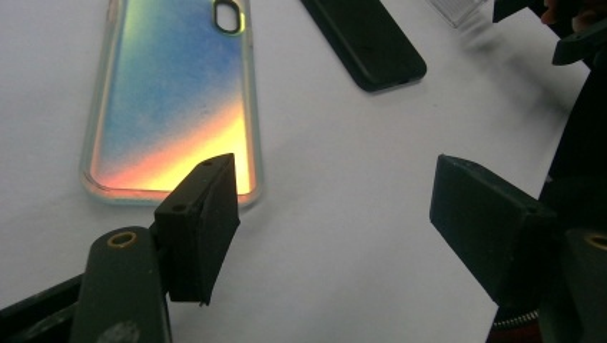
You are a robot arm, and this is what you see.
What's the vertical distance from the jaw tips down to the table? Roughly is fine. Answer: 5 cm
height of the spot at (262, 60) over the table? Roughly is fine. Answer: 0 cm
